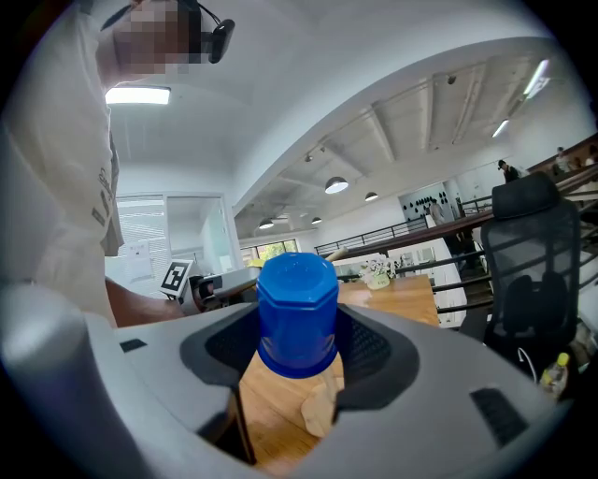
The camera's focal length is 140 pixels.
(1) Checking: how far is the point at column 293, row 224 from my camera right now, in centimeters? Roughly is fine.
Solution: 551 centimeters.
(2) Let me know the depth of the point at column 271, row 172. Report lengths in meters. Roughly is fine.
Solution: 1.70 meters.
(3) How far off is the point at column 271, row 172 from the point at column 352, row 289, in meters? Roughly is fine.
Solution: 1.61 meters.
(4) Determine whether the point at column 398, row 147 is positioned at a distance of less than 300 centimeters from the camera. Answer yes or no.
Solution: No.
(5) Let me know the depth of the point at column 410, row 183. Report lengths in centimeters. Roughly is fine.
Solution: 488 centimeters.
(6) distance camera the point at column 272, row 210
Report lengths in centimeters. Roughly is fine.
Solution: 610 centimeters.
